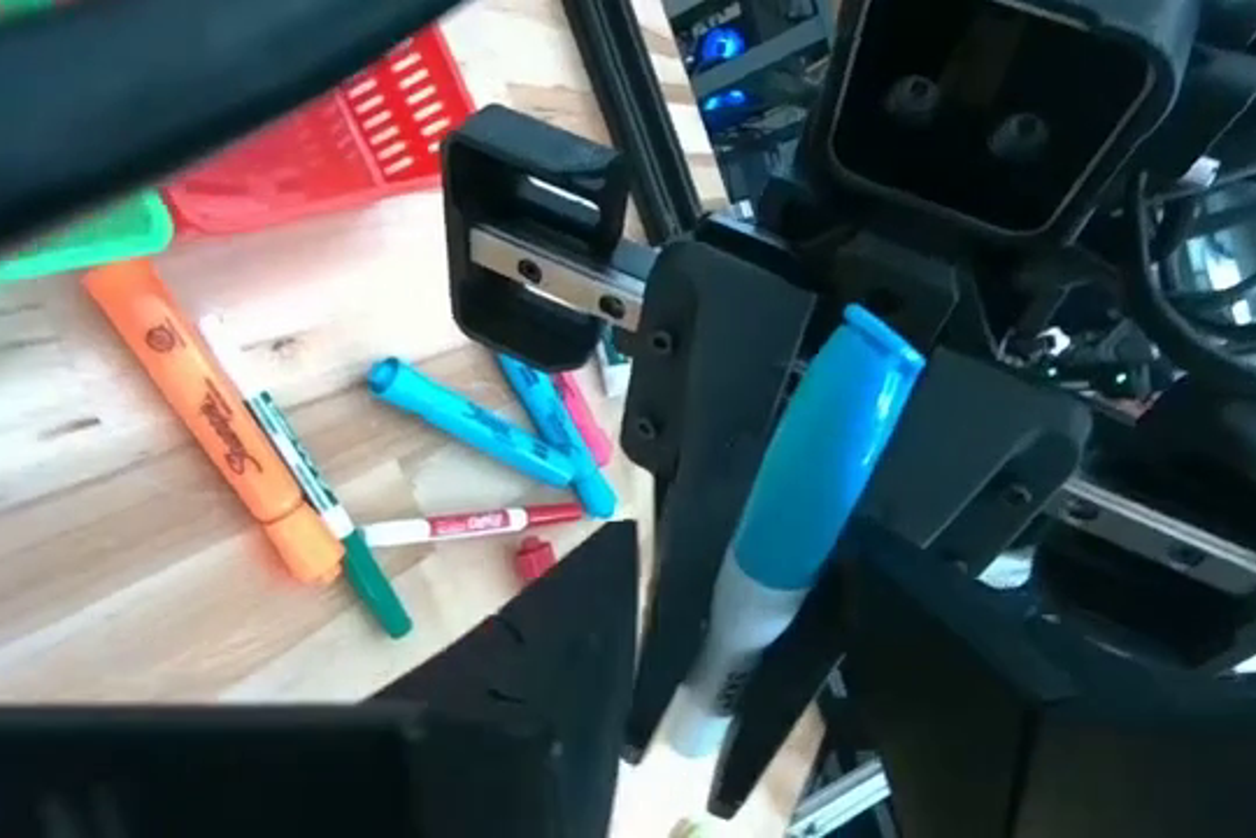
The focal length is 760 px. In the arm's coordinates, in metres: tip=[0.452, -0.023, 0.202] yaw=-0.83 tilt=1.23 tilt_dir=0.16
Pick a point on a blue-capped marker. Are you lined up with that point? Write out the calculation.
Blue-capped marker: at (847, 403)
Where the gripper would land if it went straight down: (703, 567)
Offset right in the image ≈ -0.021 m (measured in the arm's xy plane; from this camera angle, the point appears right of the landing spot)
Offset up in the image ≈ 0.007 m
Image right, in the arm's axes = (cos(yaw), sin(yaw)) = (cos(-0.83), sin(-0.83)) = (0.675, -0.738)
Image up, in the arm's axes = (-sin(yaw), cos(yaw)) = (0.738, 0.675)
Move = offset right × image right + offset up × image up = -0.021 × (0.675, -0.738) + 0.007 × (0.738, 0.675) = (-0.009, 0.020) m
New position = tip + move = (0.452, -0.023) + (-0.009, 0.020) = (0.443, -0.003) m
Length of the move = √((-0.009)² + 0.020²) = 0.022 m
Lined up (within 0.02 m)? 0.022 ≥ 0.02, so no
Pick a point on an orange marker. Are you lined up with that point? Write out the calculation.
Orange marker: at (124, 287)
Where the gripper would land if it went straight down: (703, 567)
Offset right in the image ≈ -0.041 m
Offset up in the image ≈ 0.115 m
Image right, in the arm's axes = (cos(yaw), sin(yaw)) = (cos(-0.83), sin(-0.83)) = (0.675, -0.738)
Image up, in the arm's axes = (-sin(yaw), cos(yaw)) = (0.738, 0.675)
Move = offset right × image right + offset up × image up = -0.041 × (0.675, -0.738) + 0.115 × (0.738, 0.675) = (0.057, 0.108) m
New position = tip + move = (0.452, -0.023) + (0.057, 0.108) = (0.509, 0.085) m
Length of the move = √(0.057² + 0.108²) = 0.122 m
Lined up (within 0.02 m)? 0.122 ≥ 0.02, so no
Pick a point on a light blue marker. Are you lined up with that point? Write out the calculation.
Light blue marker: at (538, 394)
Where the gripper would land if it went straight down: (703, 567)
Offset right in the image ≈ 0.138 m (measured in the arm's xy plane; from this camera angle, the point appears left of the landing spot)
Offset up in the image ≈ 0.176 m
Image right, in the arm's axes = (cos(yaw), sin(yaw)) = (cos(-0.83), sin(-0.83)) = (0.675, -0.738)
Image up, in the arm's axes = (-sin(yaw), cos(yaw)) = (0.738, 0.675)
Move = offset right × image right + offset up × image up = 0.138 × (0.675, -0.738) + 0.176 × (0.738, 0.675) = (0.223, 0.017) m
New position = tip + move = (0.452, -0.023) + (0.223, 0.017) = (0.675, -0.006) m
Length of the move = √(0.223² + 0.017²) = 0.224 m
Lined up (within 0.02 m)? 0.224 ≥ 0.02, so no
